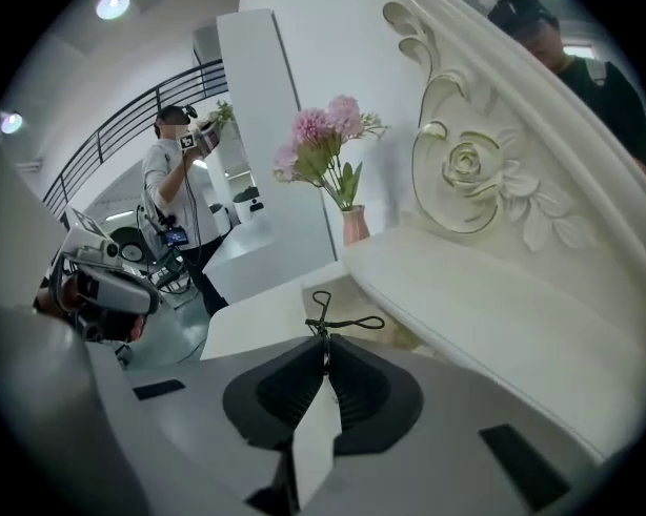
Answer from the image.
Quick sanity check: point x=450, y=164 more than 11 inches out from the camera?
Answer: no
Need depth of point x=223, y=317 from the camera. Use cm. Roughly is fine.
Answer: 30 centimetres
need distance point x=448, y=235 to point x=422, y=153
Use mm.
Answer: 109 millimetres
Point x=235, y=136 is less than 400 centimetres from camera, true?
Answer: yes
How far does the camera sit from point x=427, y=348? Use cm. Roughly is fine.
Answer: 11 centimetres
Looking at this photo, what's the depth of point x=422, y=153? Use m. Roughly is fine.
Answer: 0.16 metres
